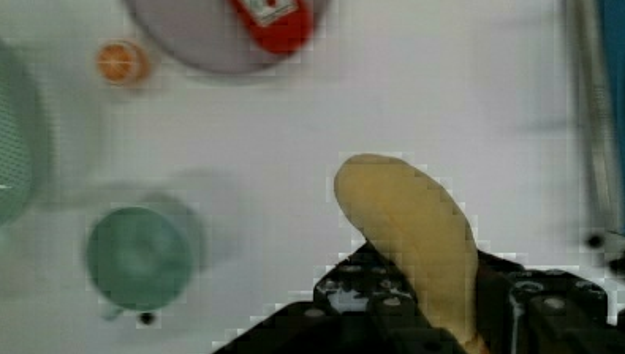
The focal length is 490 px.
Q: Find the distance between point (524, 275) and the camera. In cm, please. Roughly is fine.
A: 13 cm, roughly.
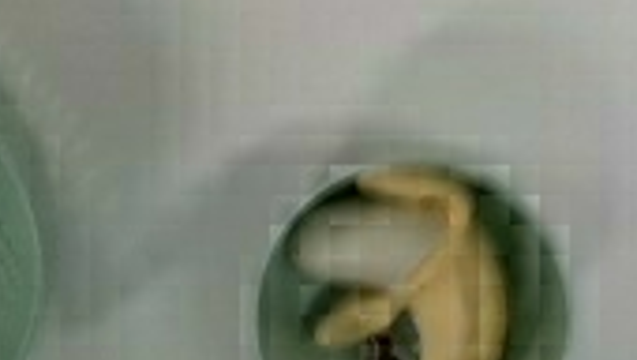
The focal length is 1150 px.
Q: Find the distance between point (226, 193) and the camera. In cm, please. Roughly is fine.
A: 49 cm, roughly.
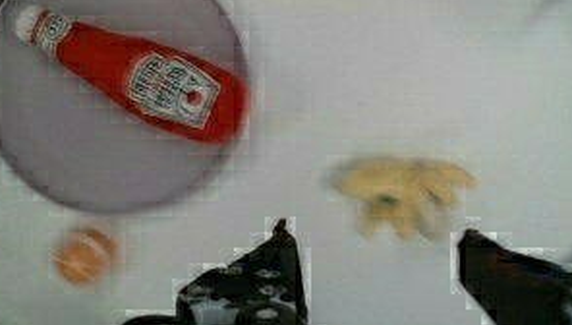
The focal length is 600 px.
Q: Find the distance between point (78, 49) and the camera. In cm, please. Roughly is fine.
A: 53 cm, roughly.
